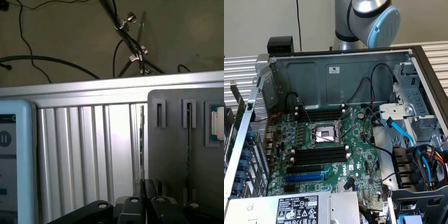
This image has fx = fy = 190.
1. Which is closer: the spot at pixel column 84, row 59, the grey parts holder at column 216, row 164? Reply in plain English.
The grey parts holder at column 216, row 164, I think.
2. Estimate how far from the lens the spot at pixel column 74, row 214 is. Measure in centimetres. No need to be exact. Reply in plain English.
The spot at pixel column 74, row 214 sits about 9 centimeters away.
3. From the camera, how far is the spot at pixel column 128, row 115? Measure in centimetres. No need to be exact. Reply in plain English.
28 centimeters, roughly.
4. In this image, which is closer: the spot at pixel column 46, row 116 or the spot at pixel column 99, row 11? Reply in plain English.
The spot at pixel column 46, row 116 sits closer.
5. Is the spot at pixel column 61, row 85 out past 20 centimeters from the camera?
yes
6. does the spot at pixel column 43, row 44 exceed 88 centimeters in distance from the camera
yes
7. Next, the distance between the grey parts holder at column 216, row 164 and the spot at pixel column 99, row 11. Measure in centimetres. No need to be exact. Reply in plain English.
About 116 centimeters.
